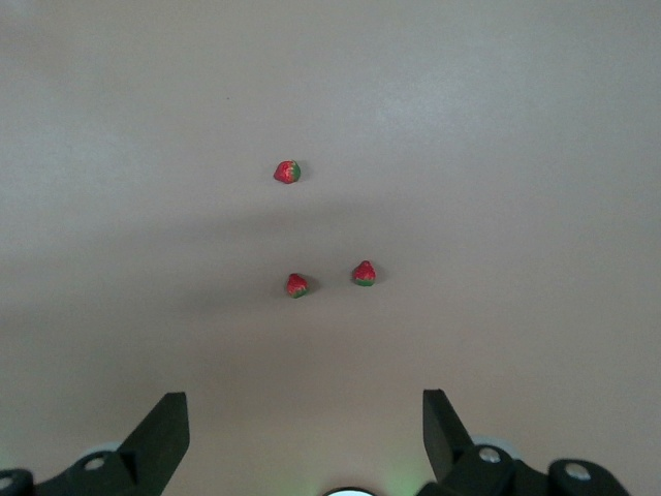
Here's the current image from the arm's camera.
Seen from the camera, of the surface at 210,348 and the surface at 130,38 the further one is the surface at 210,348.
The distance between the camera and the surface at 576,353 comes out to 24.1 inches.
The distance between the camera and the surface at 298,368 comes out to 25.7 inches.
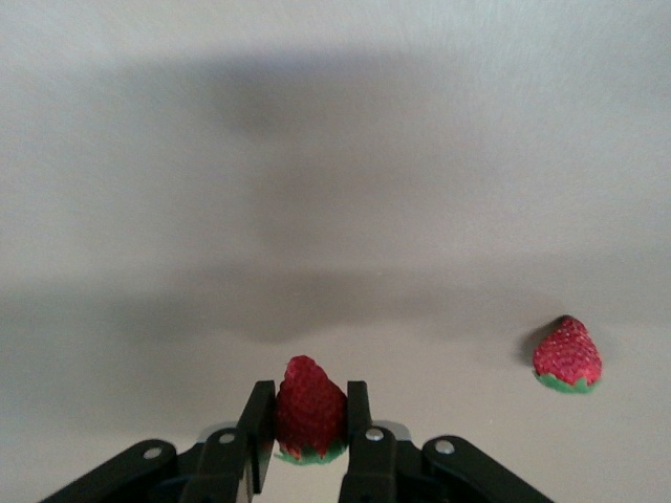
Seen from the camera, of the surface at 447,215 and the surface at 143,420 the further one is the surface at 143,420.
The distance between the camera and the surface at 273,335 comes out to 9.3 inches.
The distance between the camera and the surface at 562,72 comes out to 6.2 inches.
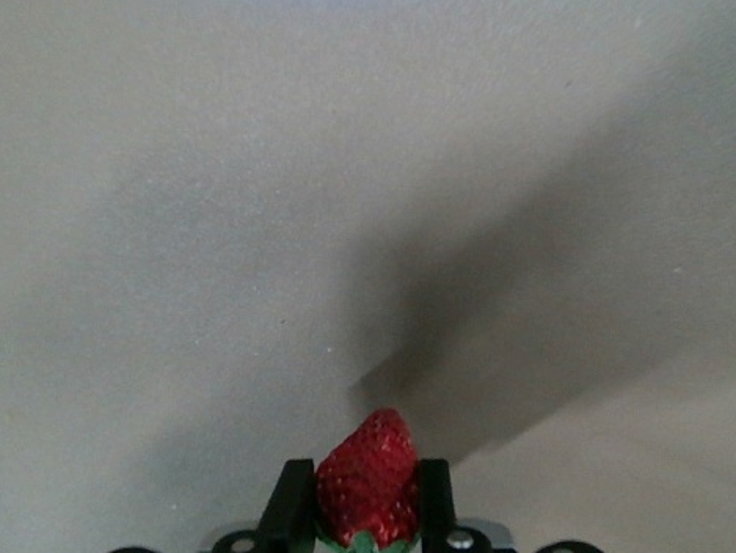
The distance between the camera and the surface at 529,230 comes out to 5.8 inches.
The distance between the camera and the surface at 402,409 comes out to 6.8 inches.
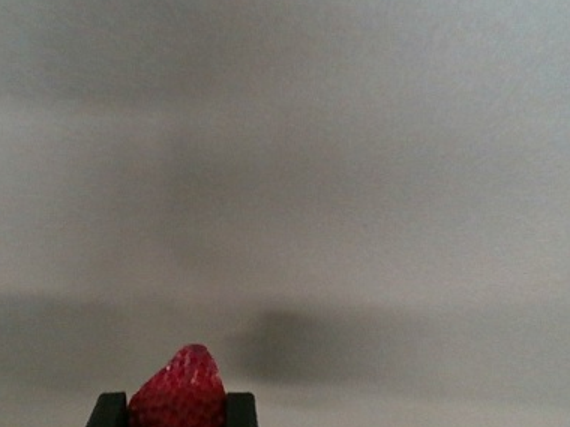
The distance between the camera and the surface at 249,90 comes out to 6.0 inches.
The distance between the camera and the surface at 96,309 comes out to 7.1 inches.
